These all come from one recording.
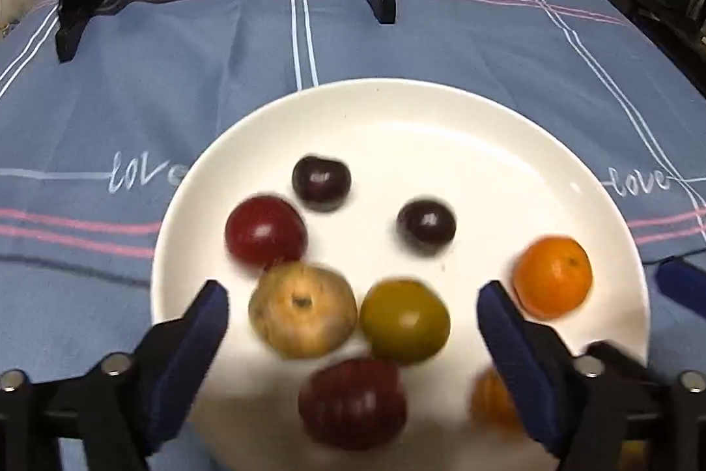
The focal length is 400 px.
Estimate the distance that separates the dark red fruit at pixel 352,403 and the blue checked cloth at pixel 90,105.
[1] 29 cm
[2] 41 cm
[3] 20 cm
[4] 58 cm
[1] 29 cm
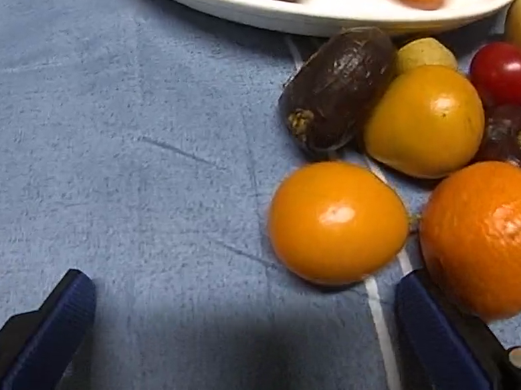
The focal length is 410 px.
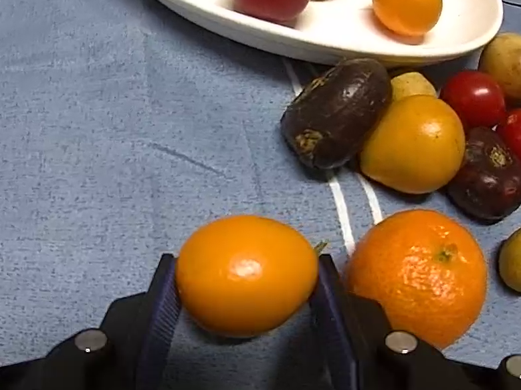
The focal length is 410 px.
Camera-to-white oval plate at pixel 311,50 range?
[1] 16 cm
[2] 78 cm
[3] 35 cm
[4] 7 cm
[1] 16 cm
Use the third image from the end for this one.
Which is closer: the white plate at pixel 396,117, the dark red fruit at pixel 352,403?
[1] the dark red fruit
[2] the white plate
[1] the dark red fruit
